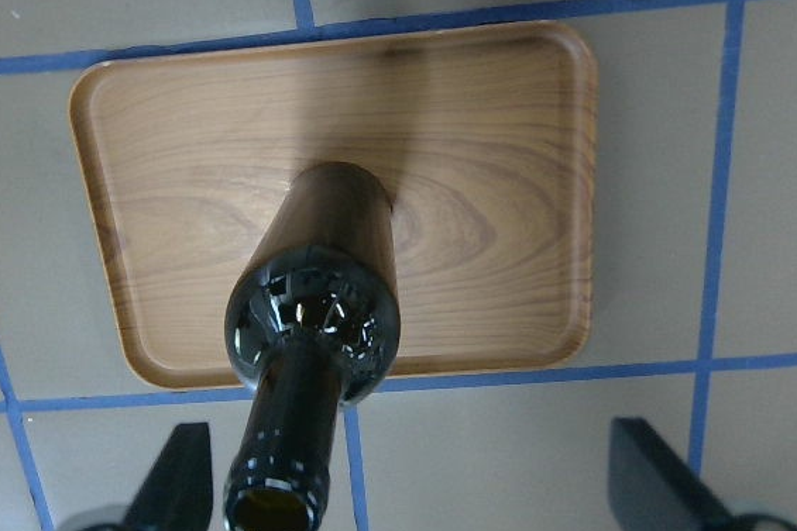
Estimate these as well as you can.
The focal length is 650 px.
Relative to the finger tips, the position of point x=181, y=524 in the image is lower.
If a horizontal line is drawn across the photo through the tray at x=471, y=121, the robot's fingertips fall below it.
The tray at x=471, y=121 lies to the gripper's right.
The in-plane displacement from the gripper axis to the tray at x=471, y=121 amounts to 2.2 in right and 3.1 in up.
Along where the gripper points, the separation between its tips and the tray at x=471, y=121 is 9.4 in.
